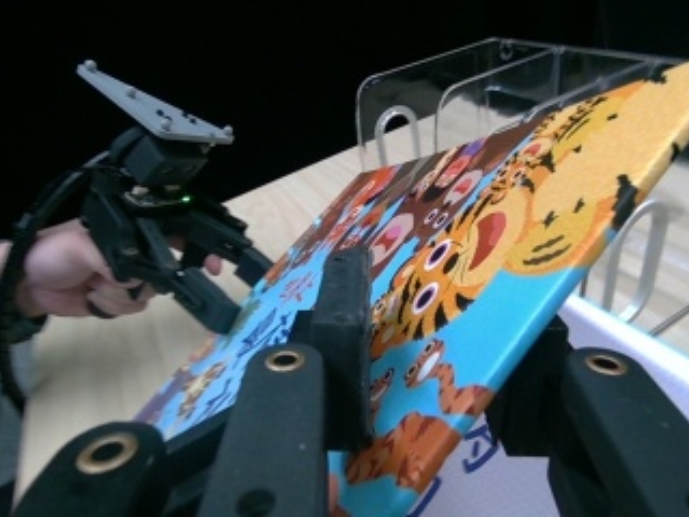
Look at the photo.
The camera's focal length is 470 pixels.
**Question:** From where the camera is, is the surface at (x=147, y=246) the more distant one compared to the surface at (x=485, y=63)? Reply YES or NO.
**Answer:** NO.

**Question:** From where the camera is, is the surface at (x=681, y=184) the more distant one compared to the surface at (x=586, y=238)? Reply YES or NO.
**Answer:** YES.

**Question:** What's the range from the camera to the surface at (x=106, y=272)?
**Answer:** 0.310 metres from the camera.

